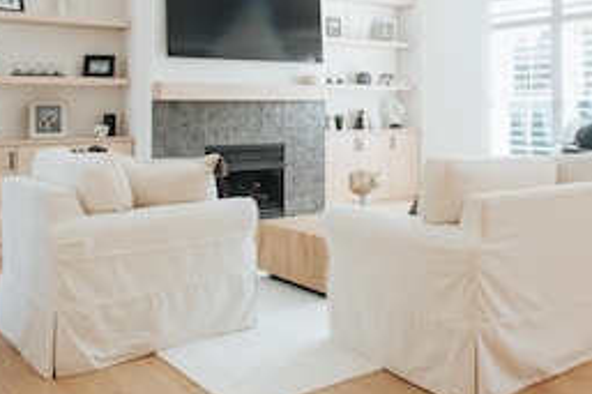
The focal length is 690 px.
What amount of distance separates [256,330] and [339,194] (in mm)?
3529

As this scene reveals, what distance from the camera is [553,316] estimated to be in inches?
110

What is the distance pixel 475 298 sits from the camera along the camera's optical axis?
8.28 feet

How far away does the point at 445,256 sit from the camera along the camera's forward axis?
2585mm

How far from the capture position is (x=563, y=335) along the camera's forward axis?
9.35ft

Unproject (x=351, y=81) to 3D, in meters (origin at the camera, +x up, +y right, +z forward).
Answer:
(1.25, 0.61, 7.28)

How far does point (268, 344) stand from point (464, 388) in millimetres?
1023

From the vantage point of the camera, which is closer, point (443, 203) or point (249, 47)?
point (443, 203)

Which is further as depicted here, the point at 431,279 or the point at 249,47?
the point at 249,47

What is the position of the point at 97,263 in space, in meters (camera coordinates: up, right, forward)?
(-0.25, -0.80, 3.05)

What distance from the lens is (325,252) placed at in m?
3.96

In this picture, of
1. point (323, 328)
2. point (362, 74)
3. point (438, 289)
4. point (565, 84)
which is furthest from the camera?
point (362, 74)

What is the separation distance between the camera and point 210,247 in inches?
131

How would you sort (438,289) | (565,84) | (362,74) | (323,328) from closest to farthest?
(438,289), (323,328), (565,84), (362,74)

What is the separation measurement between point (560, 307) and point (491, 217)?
0.60 metres

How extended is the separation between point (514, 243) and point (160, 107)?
3.86 m

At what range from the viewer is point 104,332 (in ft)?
10.2

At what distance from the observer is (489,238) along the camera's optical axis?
252 cm

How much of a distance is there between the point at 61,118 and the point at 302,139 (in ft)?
6.91

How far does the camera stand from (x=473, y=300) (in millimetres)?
2529

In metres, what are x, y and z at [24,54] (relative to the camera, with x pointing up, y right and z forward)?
(1.17, -2.15, 5.65)

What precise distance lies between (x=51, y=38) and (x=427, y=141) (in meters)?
3.90
